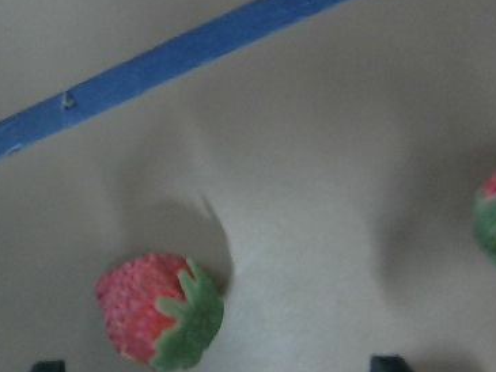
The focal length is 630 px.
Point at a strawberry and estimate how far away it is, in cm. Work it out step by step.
Location: (161, 304)
Endpoints: (106, 328), (219, 296)
Size in pixels = sqrt((219 - 106)**2 + (328 - 296)**2) = 117 px
True size ~ 3.4 cm
Distance from the camera = focal length * true size / size in pixels = 630 * 3.4 / 117 = 18.3 cm
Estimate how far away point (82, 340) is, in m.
0.196
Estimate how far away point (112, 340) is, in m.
0.182
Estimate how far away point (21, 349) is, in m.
0.200
